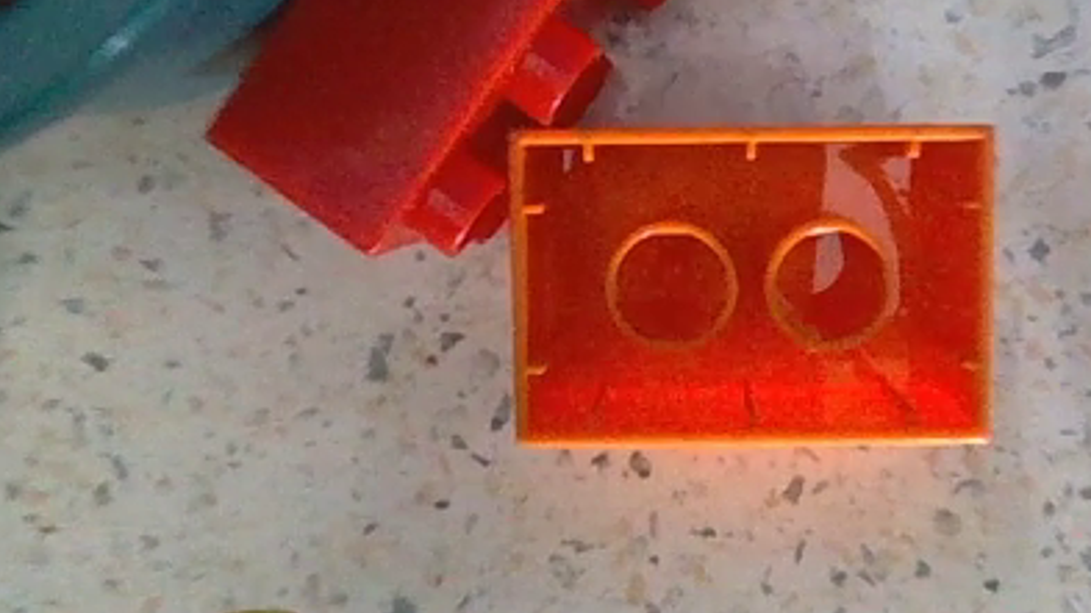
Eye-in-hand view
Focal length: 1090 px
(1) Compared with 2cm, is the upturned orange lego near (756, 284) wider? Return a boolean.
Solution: true
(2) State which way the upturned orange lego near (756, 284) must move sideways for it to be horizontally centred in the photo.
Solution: left
